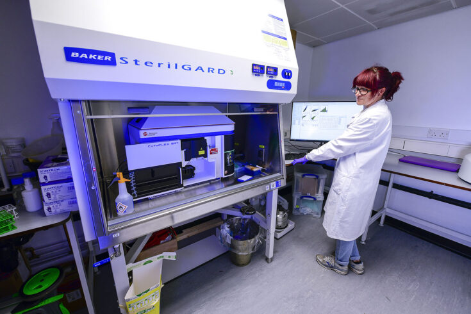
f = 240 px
Looking at the computer monitor and the metal bucket, what sits nearer the lens is the metal bucket.
The camera is separated from the spot at (428, 68) by 1.62 m.
Of the spot at (159, 72) and the spot at (14, 158), the more distant from the viewpoint is the spot at (14, 158).
The vector from the computer monitor @ (321, 119) to the metal bucket @ (242, 239) has a length of 1.08 m.
Straight-line distance, the spot at (428, 68) to the spot at (354, 202): 1.16 m.
The spot at (354, 202) sits 1.23 m from the camera.
